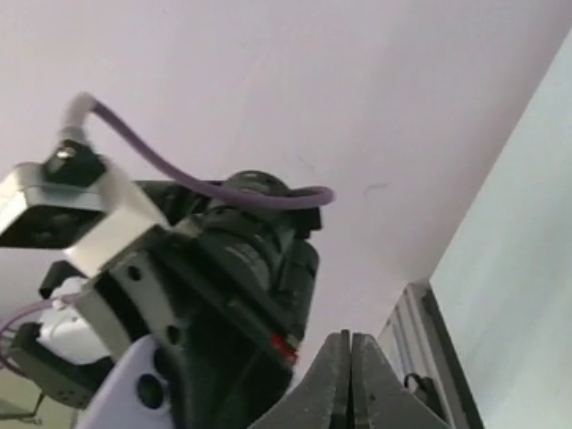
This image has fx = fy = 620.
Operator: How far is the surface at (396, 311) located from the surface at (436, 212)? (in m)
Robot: Around 0.17 m.
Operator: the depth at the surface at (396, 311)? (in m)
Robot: Maybe 0.94 m.
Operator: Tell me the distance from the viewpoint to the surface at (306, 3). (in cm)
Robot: Roughly 78 cm from the viewpoint.
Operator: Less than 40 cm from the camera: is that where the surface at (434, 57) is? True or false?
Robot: false
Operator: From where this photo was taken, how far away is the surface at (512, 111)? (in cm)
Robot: 82 cm or so.
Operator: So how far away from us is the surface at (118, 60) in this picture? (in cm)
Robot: Approximately 81 cm.
